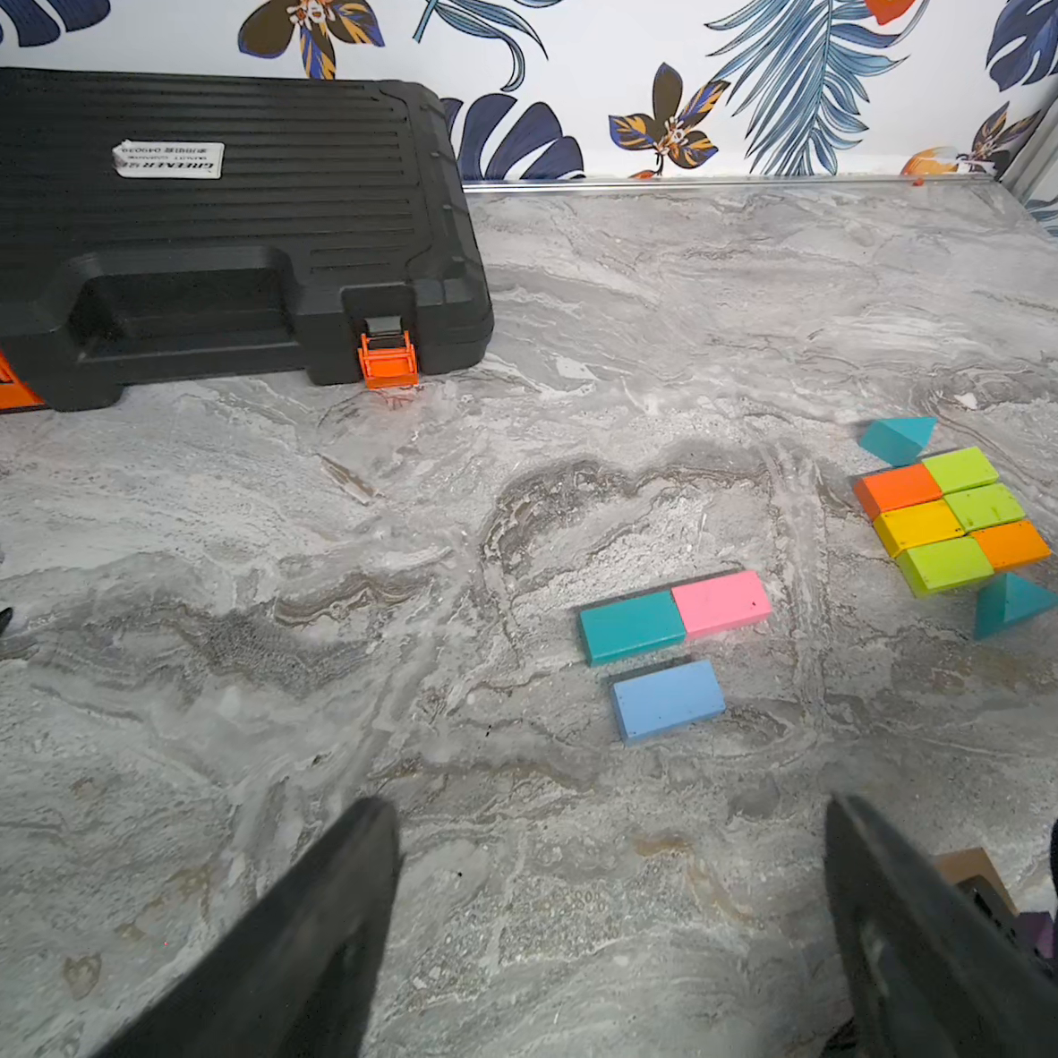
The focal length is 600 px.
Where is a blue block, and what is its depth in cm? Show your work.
Position in the image: (670, 697)
Endpoints: (618, 714), (718, 684)
Size in pixels = √((718 - 618)² + (714 - 684)²) = 104 px
Actual size ≈ 6.1 cm
Depth = focal length · actual size / size in pixels = 600 · 6.1 / 104 = 35.2 cm
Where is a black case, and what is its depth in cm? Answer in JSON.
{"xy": [122, 280], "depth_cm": 36.8}
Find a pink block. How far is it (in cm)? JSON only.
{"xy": [719, 604], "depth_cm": 37.7}
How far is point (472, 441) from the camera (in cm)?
42.7
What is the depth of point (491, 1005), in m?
0.268
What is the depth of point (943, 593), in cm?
42.3
